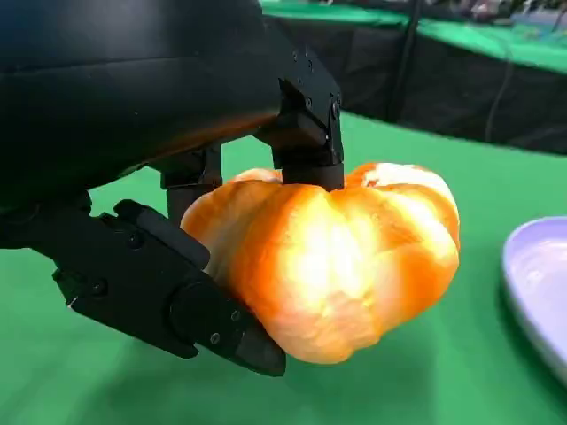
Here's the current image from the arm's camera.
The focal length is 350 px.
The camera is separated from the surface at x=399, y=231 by 105 mm.
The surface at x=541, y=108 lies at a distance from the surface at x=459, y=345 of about 835 mm.
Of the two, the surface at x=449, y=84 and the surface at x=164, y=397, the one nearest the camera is the surface at x=164, y=397.
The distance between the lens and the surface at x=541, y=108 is 787 mm.
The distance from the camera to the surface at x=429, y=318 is 200 mm.
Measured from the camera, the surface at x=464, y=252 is 255 mm away.
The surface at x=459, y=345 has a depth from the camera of 185 mm.
